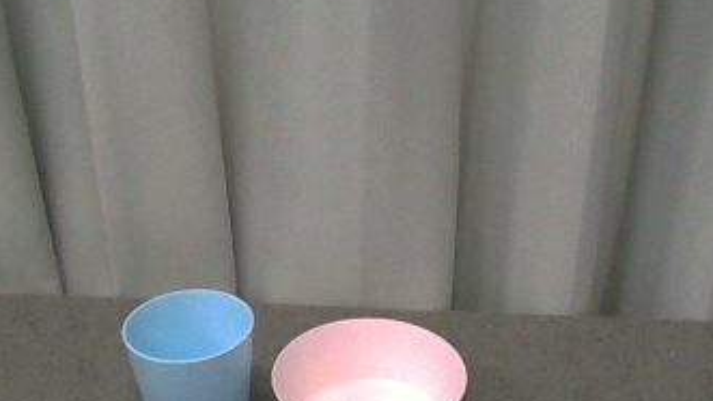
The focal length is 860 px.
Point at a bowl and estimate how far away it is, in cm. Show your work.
Pixel: (369, 389)
Opposite edges: (276, 398), (462, 398)
Apparent size = 462 − 276 = 186 px
Real size ≈ 11.5 cm
Distance = focal length × real size ÷ apparent size = 860 × 11.5 ÷ 186 = 53.2 cm
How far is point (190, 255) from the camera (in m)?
0.671
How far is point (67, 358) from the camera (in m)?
0.623
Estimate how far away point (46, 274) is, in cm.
70.4
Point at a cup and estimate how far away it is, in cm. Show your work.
Pixel: (188, 339)
Opposite edges: (134, 374), (248, 374)
Apparent size = 248 − 134 = 114 px
Real size ≈ 6.6 cm
Distance = focal length × real size ÷ apparent size = 860 × 6.6 ÷ 114 = 49.8 cm
